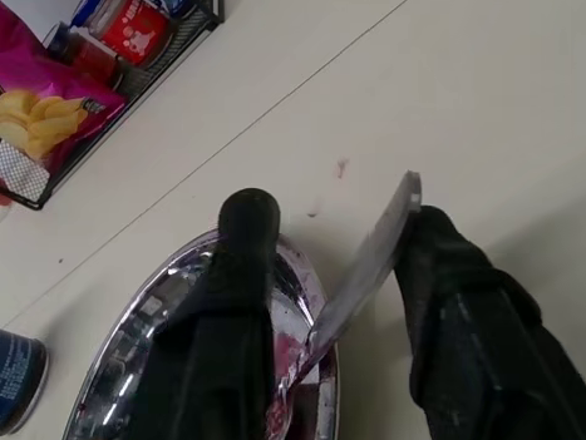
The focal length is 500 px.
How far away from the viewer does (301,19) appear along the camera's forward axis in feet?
0.978

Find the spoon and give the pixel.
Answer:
(370, 262)

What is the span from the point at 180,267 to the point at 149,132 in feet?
0.726

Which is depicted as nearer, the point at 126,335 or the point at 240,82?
the point at 126,335

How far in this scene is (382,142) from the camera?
0.622 feet

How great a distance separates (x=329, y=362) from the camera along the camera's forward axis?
0.123 meters

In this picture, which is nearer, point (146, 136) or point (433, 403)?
point (433, 403)

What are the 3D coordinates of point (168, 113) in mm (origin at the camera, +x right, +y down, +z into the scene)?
(-99, -85, 387)

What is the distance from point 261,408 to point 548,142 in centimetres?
11.5

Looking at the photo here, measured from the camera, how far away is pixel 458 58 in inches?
7.19

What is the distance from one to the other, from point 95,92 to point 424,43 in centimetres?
36.9

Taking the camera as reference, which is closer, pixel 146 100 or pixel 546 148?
pixel 546 148

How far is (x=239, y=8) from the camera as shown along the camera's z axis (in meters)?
0.390

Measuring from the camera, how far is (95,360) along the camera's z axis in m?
0.226

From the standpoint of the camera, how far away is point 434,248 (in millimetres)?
80

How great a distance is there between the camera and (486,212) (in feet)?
0.467

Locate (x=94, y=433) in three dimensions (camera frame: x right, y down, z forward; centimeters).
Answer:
(-8.7, 9.3, 21.7)

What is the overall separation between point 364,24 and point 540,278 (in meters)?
0.166
